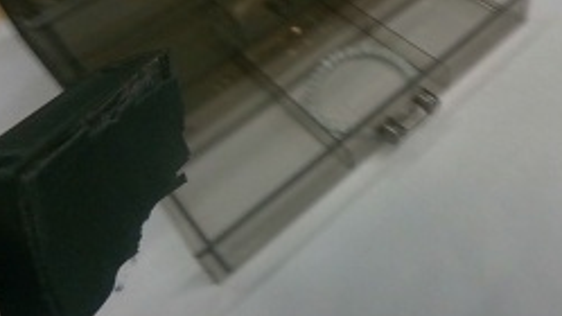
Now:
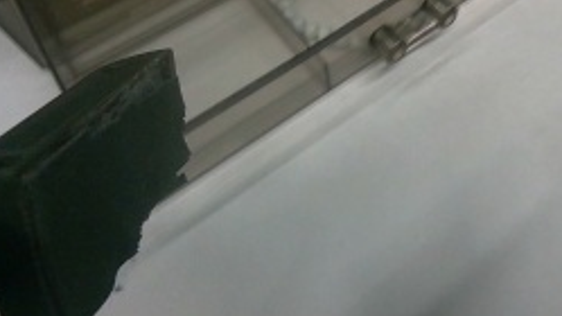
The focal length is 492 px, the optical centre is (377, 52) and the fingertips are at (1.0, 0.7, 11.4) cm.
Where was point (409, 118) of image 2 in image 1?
[413, 184]
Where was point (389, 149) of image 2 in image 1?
[401, 210]
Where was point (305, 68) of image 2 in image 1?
[334, 155]
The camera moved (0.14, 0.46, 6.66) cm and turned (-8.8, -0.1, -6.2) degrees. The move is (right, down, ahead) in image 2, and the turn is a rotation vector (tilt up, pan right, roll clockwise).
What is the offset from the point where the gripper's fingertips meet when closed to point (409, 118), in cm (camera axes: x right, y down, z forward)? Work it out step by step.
Match in image 1: (413, 184)
Lens distortion: small
Without the rotation = (413, 184) rotated by (8.8, 0.1, 6.2) degrees = (403, 109)
Shift in y = 109 - 118 = -9 px, too small to triangulate
Estimated depth ≈ 17.6 cm
Right of the camera = (x - centre x) · depth / focal length = (409 - 377) · 17.6 / 492 = 1.1 cm
Down from the camera = (y - centre y) · depth / focal length = (118 - 52) · 17.6 / 492 = 2.4 cm
From the fingertips = (right, down, depth) - fingertips = (1.1, 2.4, 17.6) - (1.0, 0.7, 11.4) = (0.1, 1.7, 6.2) cm
Would the fingertips close on that exact spot? no
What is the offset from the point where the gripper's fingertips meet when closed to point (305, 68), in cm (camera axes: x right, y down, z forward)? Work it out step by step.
Match in image 1: (334, 155)
Lens distortion: small
Without the rotation = (334, 155) rotated by (8.8, 0.1, 6.2) degrees = (329, 73)
Shift in x = 329 - 305 = 24 px
Pixels from centre = 329 - 377 = -48 px
Depth = (focal length · move right - pixels from centre · move ahead) / shift = (492 · 0.14 - (-48) · 6.66) / 24 = (68.88 - (-319.68)) / 24 = 388.56 / 24 = 16.2 cm
Right of the camera = (x - centre x) · depth / focal length = (305 - 377) · 16.2 / 492 = -2.4 cm
Down from the camera = (y - centre y) · depth / focal length = (68 - 52) · 16.2 / 492 = 0.5 cm
From the fingertips = (right, down, depth) - fingertips = (-2.4, 0.5, 16.2) - (1.0, 0.7, 11.4) = (-3.4, -0.2, 4.8) cm
Would the fingertips close on that exact spot? no
